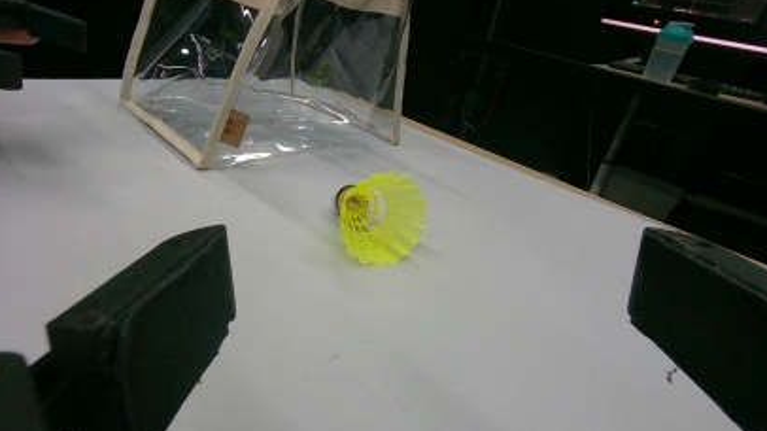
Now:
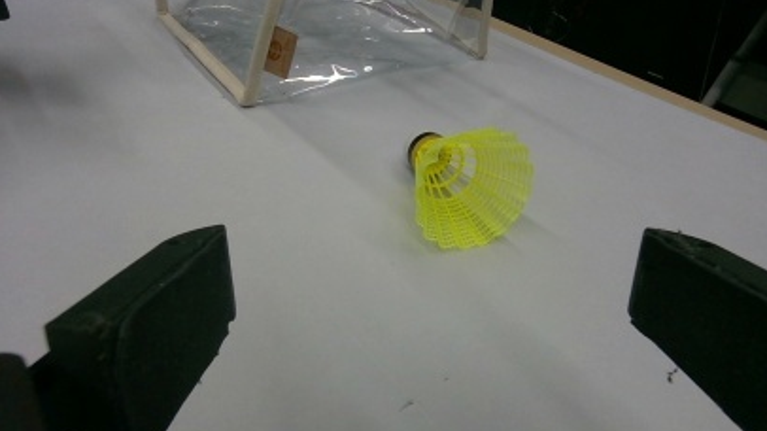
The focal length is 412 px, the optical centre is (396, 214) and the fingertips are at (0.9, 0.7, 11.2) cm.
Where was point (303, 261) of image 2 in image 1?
[253, 273]
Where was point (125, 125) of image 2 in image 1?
[96, 179]
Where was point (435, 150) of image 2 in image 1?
[355, 197]
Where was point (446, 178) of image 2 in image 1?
[365, 219]
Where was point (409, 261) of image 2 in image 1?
[336, 273]
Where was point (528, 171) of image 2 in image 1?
[422, 206]
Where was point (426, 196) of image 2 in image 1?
[349, 230]
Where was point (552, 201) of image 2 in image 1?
[448, 237]
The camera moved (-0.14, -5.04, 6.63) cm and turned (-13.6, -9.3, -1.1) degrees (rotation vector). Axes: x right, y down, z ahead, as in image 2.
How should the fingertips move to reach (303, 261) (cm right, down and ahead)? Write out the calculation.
Match in image 1: (253, 273)
Lens distortion: small
Corrected for the turn = (253, 273) rotated by (13.6, 9.3, 1.1) degrees = (325, 172)
Disparity in y = 172 - 261 = -89 px
Pixels from centre = 172 - 214 = -42 px
Depth = (focal length * move down - pixels from centre * move ahead) / disparity = (412 * (-5.04) - (-42) * 6.63) / (-89) = (-2076.48 - (-278.46)) / (-89) = -1798.02 / (-89) = 20.2 cm
Right of the camera = (x - centre x) * depth / focal length = (303 - 396) * 20.2 / 412 = -4.6 cm
Down from the camera = (y - centre y) * depth / focal length = (261 - 214) * 20.2 / 412 = 2.3 cm
Offset = (right, down, depth) - fingertips = (-4.6, 2.3, 20.2) - (0.9, 0.7, 11.2) = (-5.5, 1.6, 9.0) cm
Between the fingers? no
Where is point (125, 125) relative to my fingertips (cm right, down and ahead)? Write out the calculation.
Match in image 1: (96, 179)
Lens distortion: small
Corrected for the turn = (96, 179) rotated by (13.6, 9.3, 1.1) degrees = (179, 80)
Disparity in x = 179 - 125 = 54 px
Pixels from centre = 179 - 396 = -217 px
Depth = (focal length * move right - pixels from centre * move ahead) / disparity = (412 * (-0.14) - (-217) * 6.63) / 54 = (-57.68 - (-1438.71)) / 54 = 1381.03 / 54 = 25.6 cm
Right of the camera ≈ -17.0 cm
Down from the camera ≈ -5.6 cm
Offset = (right, down, depth) - fingertips = (-17.0, -5.6, 25.6) - (0.9, 0.7, 11.2) = (-17.9, -6.3, 14.4) cm
Between the fingers? no
